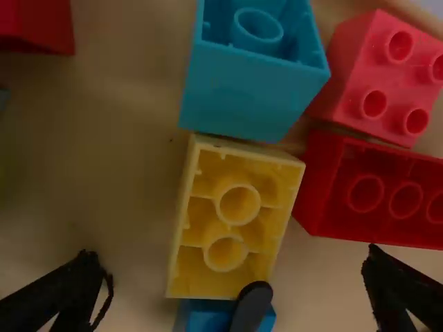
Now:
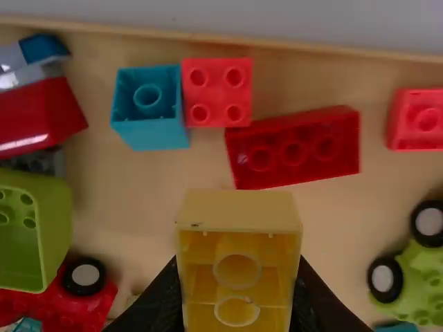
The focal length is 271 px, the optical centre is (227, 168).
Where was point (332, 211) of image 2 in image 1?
hidden
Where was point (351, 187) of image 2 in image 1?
[417, 252]
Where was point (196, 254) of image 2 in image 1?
moved
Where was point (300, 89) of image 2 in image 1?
hidden
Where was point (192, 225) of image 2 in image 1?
moved
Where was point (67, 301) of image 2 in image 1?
out of view
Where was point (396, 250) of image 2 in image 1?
out of view
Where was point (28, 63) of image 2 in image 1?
out of view
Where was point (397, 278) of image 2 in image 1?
out of view
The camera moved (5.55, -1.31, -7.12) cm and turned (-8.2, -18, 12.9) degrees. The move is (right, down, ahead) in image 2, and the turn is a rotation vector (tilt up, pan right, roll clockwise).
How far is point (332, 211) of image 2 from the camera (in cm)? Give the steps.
In image 1: hidden, so can't triangulate
Estimated depth ≈ 17.6 cm
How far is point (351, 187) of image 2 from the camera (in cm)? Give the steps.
In image 1: (417, 252)
Lens distortion: small
Corrected for the turn = (417, 252) rotated by (8.2, 18, -12.9) degrees = (594, 163)
Parallax in x = 594 - 351 = 243 px
Pixels from centre = 594 - 227 = 367 px
Depth = (focal length * move right - pixels from centre * move ahead) / parallax = (271 * 5.55 - 367 * (-7.12)) / 243 = (1504.05 - (-2613.04)) / 243 = 4117.09 / 243 = 16.9 cm
